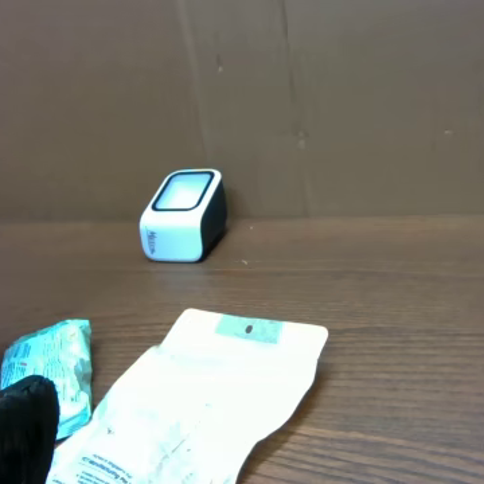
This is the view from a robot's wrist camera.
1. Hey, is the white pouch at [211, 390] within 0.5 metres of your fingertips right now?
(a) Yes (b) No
a
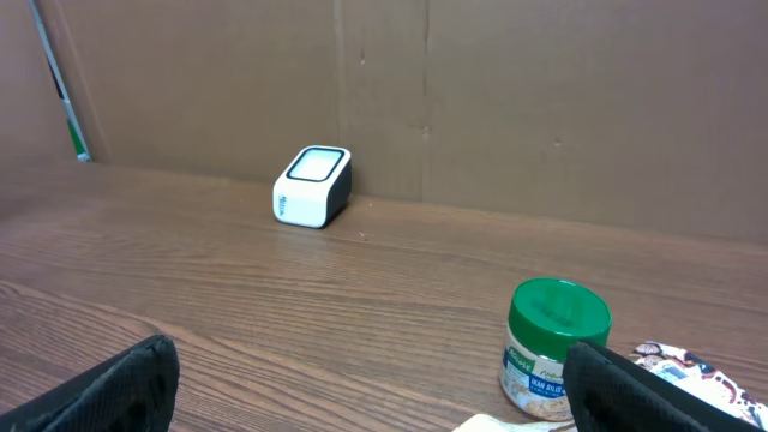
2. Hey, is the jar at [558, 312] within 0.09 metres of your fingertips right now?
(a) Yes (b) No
b
